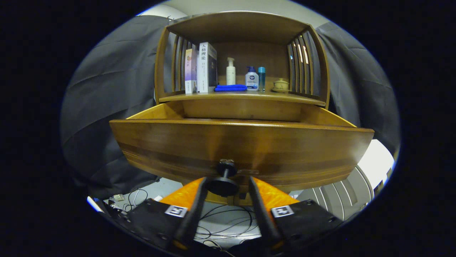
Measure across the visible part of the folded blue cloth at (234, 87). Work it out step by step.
Real size ≈ 13.4 cm
Endpoints: (214, 88), (247, 87)
Size in pixels = √((247 - 214)² + (88 - 87)²) = 33 px
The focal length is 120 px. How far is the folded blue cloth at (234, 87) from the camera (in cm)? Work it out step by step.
Depth = focal length · real size / size in pixels = 120 · 13.4 / 33 = 48.7 cm
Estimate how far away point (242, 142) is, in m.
0.135
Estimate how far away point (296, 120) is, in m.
0.410
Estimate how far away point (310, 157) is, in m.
0.133
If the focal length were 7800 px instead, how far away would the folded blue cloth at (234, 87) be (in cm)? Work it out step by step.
Depth = focal length · real size / size in pixels = 7800 · 13.4 / 33 = 3167.3 cm
